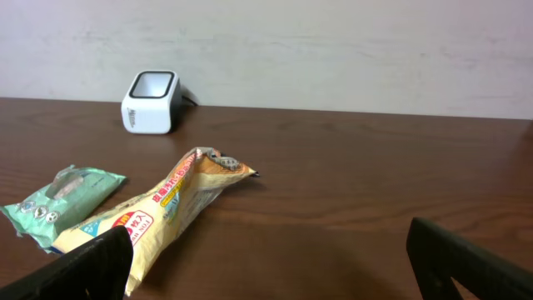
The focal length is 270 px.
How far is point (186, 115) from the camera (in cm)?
57.3
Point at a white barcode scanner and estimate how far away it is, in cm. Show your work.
Location: (152, 97)
Opposite edges: (122, 102), (180, 102)
Span in the image = 180 − 122 = 58 px
Real span ≈ 10.1 cm
Depth = focal length × real span / span in the image = 270 × 10.1 / 58 = 47.0 cm
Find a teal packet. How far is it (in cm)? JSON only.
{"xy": [58, 207], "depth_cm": 28.8}
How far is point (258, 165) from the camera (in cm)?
42.1
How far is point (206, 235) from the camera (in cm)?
30.4
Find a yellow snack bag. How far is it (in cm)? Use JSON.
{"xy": [156, 215], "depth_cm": 23.5}
